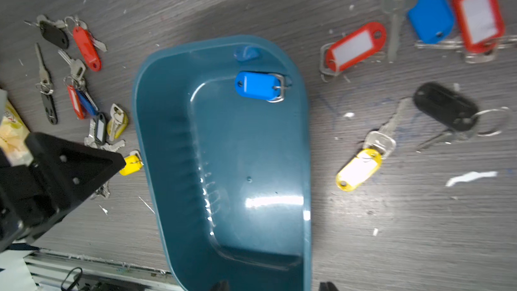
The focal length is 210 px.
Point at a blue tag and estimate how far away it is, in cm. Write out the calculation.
Pixel: (257, 84)
Edges: (234, 85), (284, 88)
Size in pixels = √((284 - 234)² + (88 - 85)²) = 50 px
Actual size ≈ 5.1 cm
Distance from the camera = focal length · actual size / size in pixels = 210 · 5.1 / 50 = 21.4 cm
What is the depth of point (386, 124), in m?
0.191
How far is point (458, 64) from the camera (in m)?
0.163
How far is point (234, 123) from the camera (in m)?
0.240
